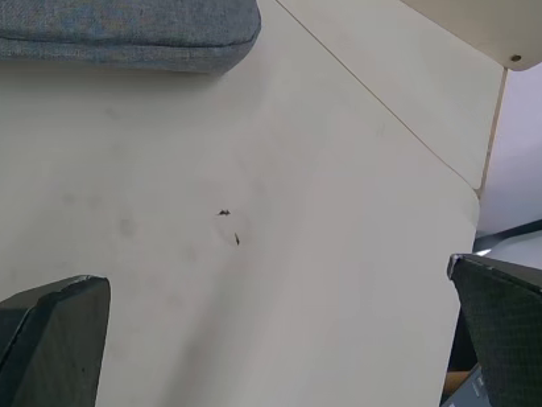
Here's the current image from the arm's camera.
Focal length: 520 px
Q: Which lies at a shorter distance from the camera: the spot at pixel <289, 49> or the spot at pixel <298, 348>?
A: spot at pixel <298, 348>
Q: What is the distance between the camera and the spot at pixel <241, 157> in metres? Number only.
A: 0.223
Q: What's the depth to the spot at pixel <309, 83> in metres? Number only.
A: 0.272
